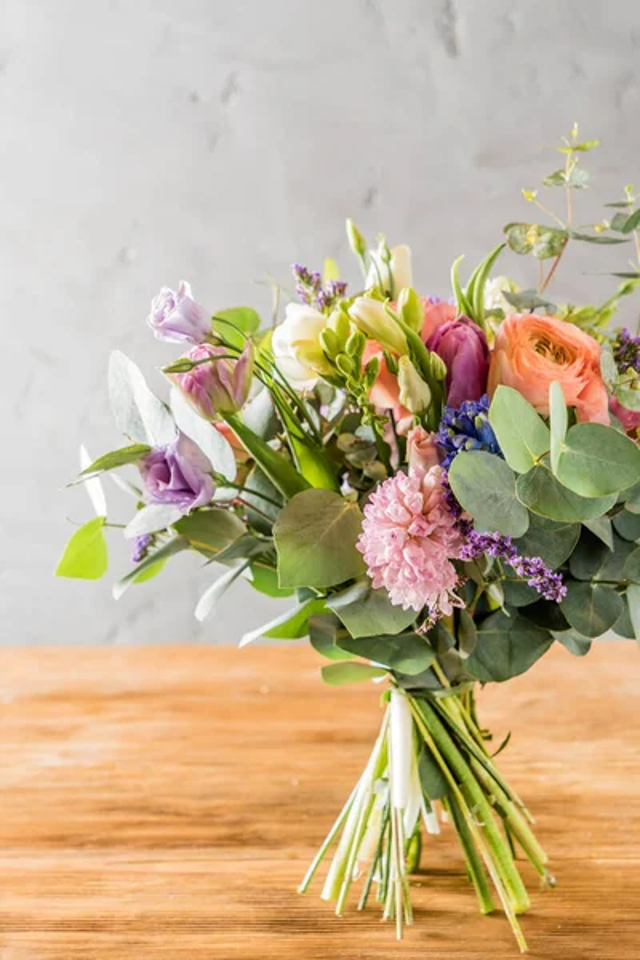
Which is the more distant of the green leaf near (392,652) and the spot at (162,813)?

Comparing the green leaf near (392,652) with the spot at (162,813), the object at greater depth is the spot at (162,813).

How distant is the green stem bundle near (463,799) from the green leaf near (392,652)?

distance from the green leaf near (392,652) to the green stem bundle near (463,799) is roughly 0.107m

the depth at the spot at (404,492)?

In this image, the depth of the spot at (404,492) is roughly 0.692m.

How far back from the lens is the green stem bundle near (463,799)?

Measured from the camera, the green stem bundle near (463,799) is 0.821m away.

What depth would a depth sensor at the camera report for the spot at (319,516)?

In camera coordinates, the spot at (319,516) has a depth of 0.716m.

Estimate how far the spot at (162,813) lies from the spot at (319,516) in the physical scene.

In the real scene, the spot at (319,516) and the spot at (162,813) are separated by 0.285m, point to point.

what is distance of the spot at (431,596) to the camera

The distance from the camera to the spot at (431,596) is 0.701m.

